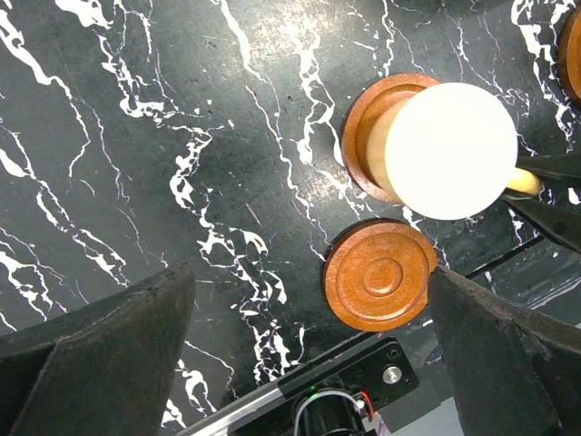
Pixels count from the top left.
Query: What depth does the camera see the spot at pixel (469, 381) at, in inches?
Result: Approximately 4.1 in.
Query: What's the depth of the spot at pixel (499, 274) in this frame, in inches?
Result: Approximately 15.2 in.
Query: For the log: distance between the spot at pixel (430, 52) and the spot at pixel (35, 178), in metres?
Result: Approximately 0.331 m.
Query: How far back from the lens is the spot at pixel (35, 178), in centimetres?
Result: Approximately 31.4 cm.
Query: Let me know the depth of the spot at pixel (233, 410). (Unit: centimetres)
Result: Approximately 39.3 cm.
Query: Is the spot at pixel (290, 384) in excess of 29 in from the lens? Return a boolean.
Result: False
